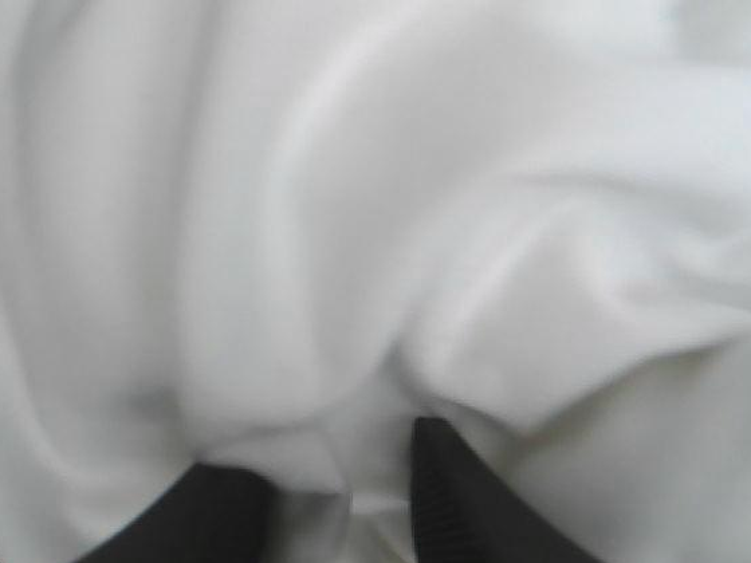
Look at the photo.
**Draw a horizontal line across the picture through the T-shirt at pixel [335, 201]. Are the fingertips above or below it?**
Below

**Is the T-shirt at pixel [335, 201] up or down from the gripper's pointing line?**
Up

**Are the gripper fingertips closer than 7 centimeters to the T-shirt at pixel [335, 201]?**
Yes

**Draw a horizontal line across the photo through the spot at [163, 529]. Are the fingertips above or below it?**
Above

